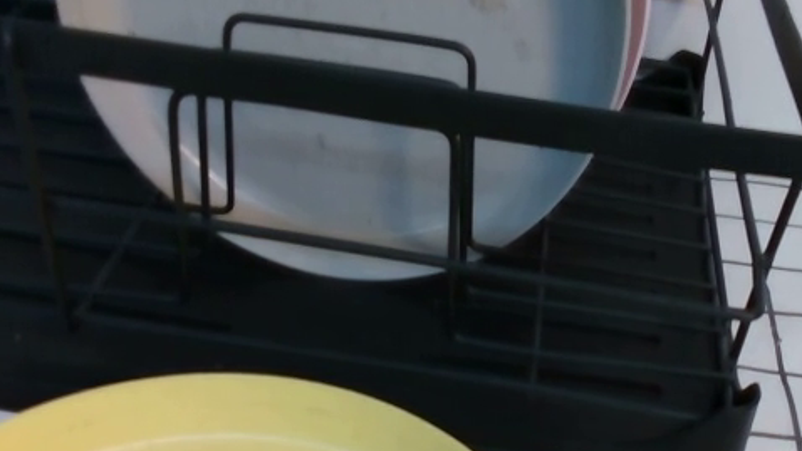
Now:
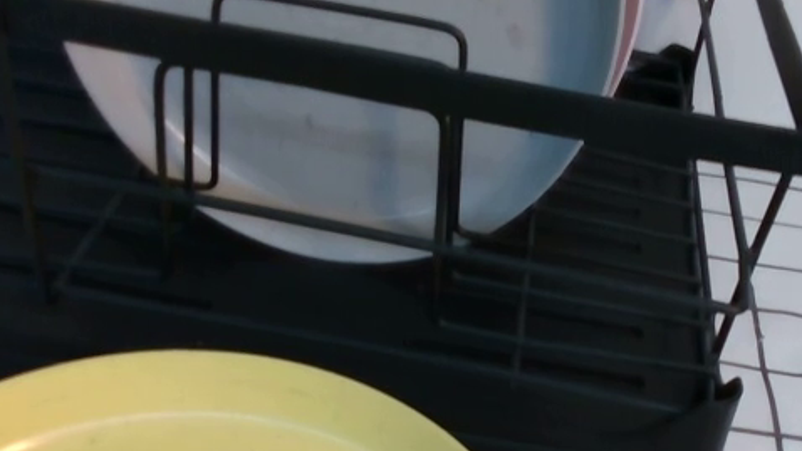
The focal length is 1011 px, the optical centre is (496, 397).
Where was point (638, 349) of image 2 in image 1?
[655, 357]
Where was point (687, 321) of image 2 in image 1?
[703, 327]
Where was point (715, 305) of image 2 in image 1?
[731, 312]
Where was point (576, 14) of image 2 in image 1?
[582, 27]
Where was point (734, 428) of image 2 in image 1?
[753, 433]
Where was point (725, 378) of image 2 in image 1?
[743, 383]
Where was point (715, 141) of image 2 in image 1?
[725, 150]
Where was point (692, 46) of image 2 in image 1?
[700, 52]
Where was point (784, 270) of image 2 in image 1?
[800, 272]
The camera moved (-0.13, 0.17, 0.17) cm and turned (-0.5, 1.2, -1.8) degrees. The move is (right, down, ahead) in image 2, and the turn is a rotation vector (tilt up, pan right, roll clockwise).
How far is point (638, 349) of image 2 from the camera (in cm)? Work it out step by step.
In image 1: (655, 357)
Lens distortion: small
Without the rotation = (655, 357) rotated by (0.5, -1.2, 1.8) degrees = (635, 353)
Disparity in y = 353 - 349 = 4 px, too small to triangulate
Estimated depth ≈ 37.5 cm
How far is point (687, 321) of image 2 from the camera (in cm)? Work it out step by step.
In image 1: (703, 327)
Lens distortion: small
Without the rotation = (703, 327) rotated by (0.5, -1.2, 1.8) degrees = (683, 325)
Disparity in x = 683 - 687 = -4 px, too small to triangulate
Estimated depth ≈ 38.4 cm
